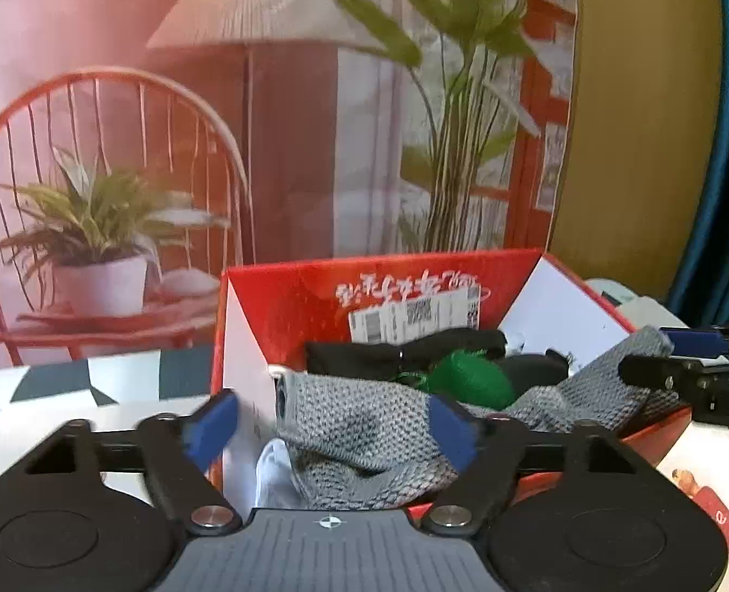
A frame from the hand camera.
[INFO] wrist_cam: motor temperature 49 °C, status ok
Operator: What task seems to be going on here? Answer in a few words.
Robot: Handling items in an open box
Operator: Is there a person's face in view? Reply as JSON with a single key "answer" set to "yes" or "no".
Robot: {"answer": "no"}
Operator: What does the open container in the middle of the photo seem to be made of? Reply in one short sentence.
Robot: It seems to be made of cardboard.
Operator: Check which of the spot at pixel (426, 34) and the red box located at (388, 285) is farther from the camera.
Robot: the spot at pixel (426, 34)
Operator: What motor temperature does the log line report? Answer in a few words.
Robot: 49 °C
